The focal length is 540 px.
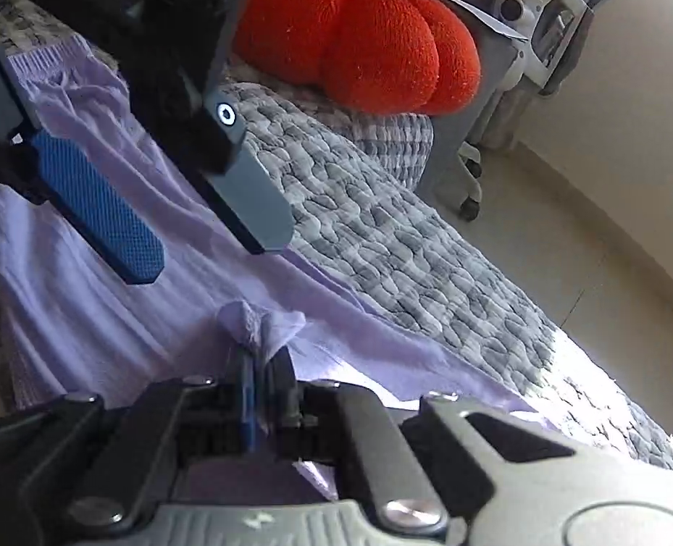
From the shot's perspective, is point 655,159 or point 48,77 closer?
point 48,77

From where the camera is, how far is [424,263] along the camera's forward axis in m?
0.36

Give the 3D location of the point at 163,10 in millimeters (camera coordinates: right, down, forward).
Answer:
(-32, -50, 91)

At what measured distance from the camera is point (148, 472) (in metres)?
0.06

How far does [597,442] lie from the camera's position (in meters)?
0.30

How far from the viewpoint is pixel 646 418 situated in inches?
14.16

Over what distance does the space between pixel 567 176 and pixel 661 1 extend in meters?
0.83

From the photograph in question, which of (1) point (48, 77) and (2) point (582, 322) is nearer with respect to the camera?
(1) point (48, 77)

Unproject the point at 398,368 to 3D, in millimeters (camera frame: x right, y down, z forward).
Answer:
(31, 47, 263)

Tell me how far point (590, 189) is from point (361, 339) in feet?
6.71

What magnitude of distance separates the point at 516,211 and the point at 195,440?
5.813ft

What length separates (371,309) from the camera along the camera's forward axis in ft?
0.94

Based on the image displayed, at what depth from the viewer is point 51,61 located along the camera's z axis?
0.970 ft

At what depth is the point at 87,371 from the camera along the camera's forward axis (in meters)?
0.18

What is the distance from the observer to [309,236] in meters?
0.33

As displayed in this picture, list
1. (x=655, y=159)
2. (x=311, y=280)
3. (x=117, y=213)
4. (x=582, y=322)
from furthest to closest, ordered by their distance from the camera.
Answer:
1. (x=655, y=159)
2. (x=582, y=322)
3. (x=311, y=280)
4. (x=117, y=213)

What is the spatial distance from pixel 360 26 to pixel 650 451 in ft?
1.42

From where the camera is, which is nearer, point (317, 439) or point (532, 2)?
point (317, 439)

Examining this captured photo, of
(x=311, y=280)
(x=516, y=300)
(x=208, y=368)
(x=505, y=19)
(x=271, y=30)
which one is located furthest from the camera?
(x=505, y=19)

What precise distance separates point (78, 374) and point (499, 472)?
0.15m

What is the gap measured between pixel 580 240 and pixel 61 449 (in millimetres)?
2027

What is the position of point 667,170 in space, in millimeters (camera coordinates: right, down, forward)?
(1308, -357, 1786)

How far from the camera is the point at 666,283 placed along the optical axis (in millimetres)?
1869
